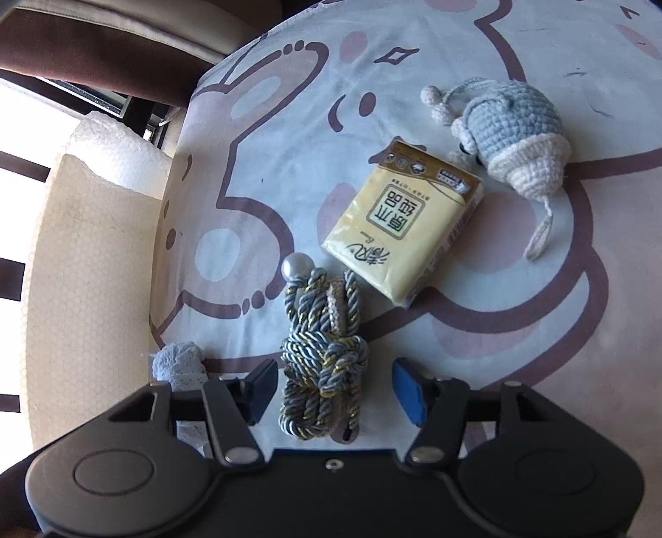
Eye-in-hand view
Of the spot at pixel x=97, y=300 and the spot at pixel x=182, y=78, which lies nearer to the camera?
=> The spot at pixel x=97, y=300.
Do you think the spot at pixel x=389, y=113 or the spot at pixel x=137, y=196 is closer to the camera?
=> The spot at pixel x=389, y=113.
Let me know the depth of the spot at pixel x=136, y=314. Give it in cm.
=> About 31.8 centimeters.
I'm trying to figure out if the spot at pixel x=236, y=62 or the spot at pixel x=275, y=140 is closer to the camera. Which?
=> The spot at pixel x=275, y=140.
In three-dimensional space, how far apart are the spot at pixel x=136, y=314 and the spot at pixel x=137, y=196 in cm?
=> About 14.5 centimeters.
